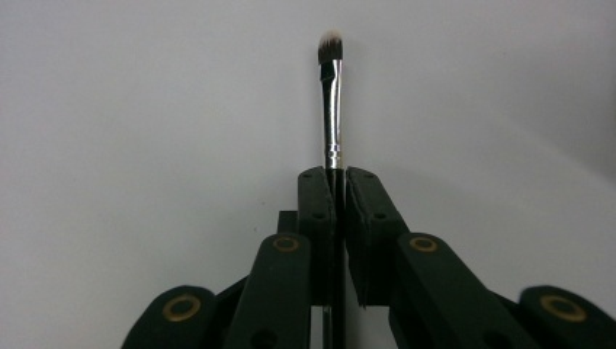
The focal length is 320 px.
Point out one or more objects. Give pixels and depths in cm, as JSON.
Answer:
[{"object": "brush", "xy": [331, 102], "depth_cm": 11.2}]

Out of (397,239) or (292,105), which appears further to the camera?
(292,105)

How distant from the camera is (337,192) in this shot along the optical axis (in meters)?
0.098

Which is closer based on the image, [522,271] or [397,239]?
[397,239]

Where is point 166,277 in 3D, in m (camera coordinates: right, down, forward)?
(-0.050, 0.037, 0.112)

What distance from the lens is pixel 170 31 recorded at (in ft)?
0.439

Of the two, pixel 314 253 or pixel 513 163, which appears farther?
pixel 513 163

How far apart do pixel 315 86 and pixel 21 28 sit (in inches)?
5.18

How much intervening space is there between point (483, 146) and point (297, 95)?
0.241 feet

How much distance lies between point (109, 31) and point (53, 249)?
9.2 cm

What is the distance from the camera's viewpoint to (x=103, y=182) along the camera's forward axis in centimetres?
12.0

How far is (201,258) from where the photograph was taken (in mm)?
113

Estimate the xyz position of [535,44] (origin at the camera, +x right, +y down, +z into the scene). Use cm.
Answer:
(9.2, -5.2, 12.6)

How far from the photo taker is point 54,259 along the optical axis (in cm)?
11.5

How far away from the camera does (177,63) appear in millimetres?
130

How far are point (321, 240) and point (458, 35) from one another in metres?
0.107

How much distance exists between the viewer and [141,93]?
0.128 meters

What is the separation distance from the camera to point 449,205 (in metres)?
0.114
